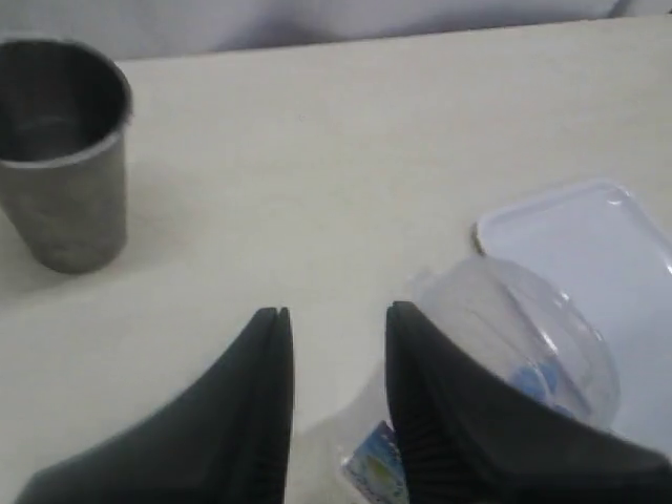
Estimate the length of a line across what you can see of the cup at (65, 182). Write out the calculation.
Physical size ≈ 14.5 cm
Opposite edges: (65, 40), (65, 272)
Apparent size = 272 - 40 = 232 px
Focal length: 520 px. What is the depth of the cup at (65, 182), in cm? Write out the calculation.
Depth = focal length * physical size / apparent size = 520 * 14.5 / 232 = 32.5 cm
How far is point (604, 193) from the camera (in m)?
0.52
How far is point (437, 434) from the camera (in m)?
0.07
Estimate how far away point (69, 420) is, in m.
0.30
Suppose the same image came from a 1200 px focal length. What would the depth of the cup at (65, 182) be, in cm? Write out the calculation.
Depth = focal length * physical size / apparent size = 1200 * 14.5 / 232 = 75.0 cm
